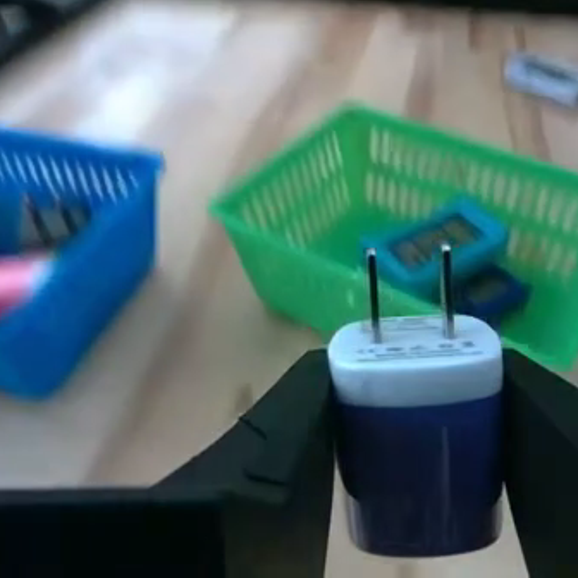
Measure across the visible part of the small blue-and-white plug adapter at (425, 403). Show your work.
True span ≈ 2.5 cm
Edge pixels: (336, 403), (501, 403)
Span in the image = 501 - 336 = 165 px
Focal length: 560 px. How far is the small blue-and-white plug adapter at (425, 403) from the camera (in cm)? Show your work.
Depth = focal length · true span / span in the image = 560 · 2.5 / 165 = 8.5 cm
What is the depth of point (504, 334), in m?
0.246
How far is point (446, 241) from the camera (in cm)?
25.0
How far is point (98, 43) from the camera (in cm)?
47.4
